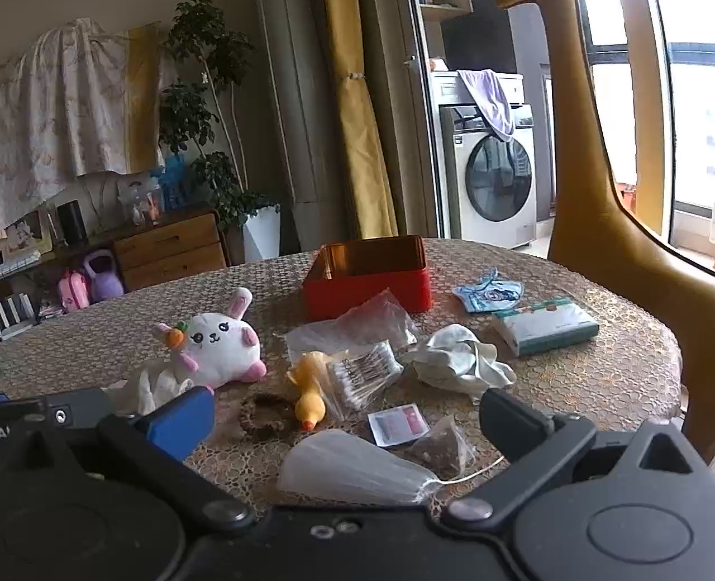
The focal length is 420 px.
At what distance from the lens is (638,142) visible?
2.719ft

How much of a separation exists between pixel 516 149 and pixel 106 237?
2.10 metres

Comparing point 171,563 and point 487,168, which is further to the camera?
point 487,168

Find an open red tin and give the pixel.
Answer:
(366, 276)

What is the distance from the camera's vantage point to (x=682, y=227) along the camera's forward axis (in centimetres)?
174.7

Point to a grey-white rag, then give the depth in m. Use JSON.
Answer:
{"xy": [456, 366], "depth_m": 0.411}

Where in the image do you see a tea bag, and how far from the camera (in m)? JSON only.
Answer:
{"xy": [439, 449], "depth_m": 0.335}

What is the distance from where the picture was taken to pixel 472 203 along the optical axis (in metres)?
1.96

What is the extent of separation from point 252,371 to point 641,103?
1.05 m

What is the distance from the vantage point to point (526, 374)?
1.375 ft

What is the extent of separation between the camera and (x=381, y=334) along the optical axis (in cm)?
53.3

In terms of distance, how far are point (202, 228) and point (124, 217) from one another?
477 millimetres

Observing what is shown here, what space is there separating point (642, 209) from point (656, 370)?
71.8cm

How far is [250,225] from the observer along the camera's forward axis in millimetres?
1878

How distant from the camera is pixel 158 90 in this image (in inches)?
66.25

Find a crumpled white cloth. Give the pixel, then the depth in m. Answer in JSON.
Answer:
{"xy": [151, 388], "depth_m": 0.428}

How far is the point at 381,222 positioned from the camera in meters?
1.87

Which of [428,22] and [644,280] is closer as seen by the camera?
[644,280]

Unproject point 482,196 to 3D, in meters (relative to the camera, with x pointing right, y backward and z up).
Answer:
(0.622, -1.977, 0.469)

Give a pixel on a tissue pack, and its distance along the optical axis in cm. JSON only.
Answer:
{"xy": [545, 327], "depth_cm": 45.8}

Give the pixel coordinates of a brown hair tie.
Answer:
[262, 416]

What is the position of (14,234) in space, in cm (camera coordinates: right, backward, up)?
(-178.6, -161.6, 29.8)

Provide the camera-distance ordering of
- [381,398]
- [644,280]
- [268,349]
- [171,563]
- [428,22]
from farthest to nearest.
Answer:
[428,22]
[644,280]
[268,349]
[381,398]
[171,563]
